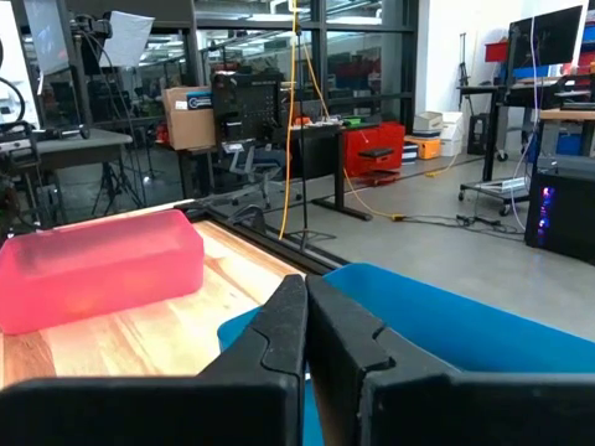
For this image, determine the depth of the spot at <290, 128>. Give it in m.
It's 2.62 metres away.
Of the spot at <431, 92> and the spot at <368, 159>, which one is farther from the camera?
It would be the spot at <431, 92>.
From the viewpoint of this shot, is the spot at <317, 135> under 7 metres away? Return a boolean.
True
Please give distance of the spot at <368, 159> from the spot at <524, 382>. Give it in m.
Roughly 4.36 metres.
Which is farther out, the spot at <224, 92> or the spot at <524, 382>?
I'd go with the spot at <224, 92>.
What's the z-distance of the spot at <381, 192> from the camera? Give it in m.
Depth: 4.14 metres.
